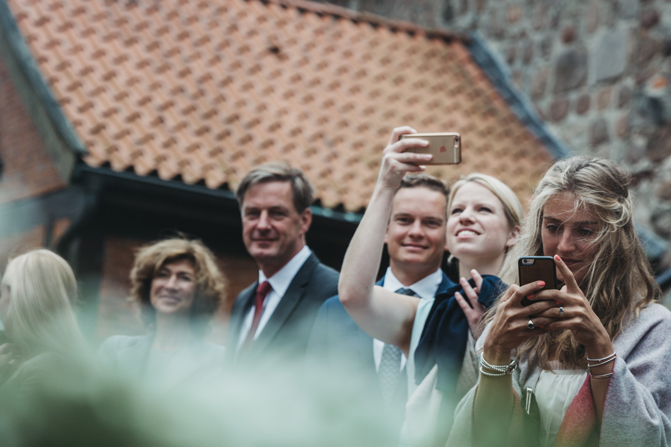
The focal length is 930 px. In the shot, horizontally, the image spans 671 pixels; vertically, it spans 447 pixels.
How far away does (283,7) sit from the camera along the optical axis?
10709 millimetres

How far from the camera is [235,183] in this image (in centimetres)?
804

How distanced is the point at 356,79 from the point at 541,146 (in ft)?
6.90

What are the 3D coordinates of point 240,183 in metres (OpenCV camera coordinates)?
(-0.46, -0.19, 4.60)

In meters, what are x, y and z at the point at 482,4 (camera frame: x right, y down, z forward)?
(1.74, -2.59, 11.03)

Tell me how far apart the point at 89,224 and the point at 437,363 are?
5379 mm

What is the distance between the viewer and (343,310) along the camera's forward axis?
12.8ft

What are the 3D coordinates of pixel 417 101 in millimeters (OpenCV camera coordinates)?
(882, -1308, 10031)

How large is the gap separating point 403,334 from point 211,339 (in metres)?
3.97

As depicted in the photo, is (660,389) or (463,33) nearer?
(660,389)

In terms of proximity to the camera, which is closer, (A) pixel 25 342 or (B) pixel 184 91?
(A) pixel 25 342

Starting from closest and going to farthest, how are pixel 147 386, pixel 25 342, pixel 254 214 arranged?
pixel 147 386, pixel 25 342, pixel 254 214

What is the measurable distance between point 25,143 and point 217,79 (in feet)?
6.31

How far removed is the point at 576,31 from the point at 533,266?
314 inches

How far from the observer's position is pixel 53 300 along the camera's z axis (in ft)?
12.1

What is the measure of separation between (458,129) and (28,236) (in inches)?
170

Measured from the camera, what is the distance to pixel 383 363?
143 inches

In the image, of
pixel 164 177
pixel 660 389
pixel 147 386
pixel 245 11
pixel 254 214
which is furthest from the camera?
pixel 245 11

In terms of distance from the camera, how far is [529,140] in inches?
391

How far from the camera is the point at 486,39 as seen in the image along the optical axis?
432 inches

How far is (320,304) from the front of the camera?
4289 millimetres

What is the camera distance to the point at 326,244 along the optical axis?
27.3 ft

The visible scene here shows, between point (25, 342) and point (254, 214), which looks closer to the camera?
point (25, 342)
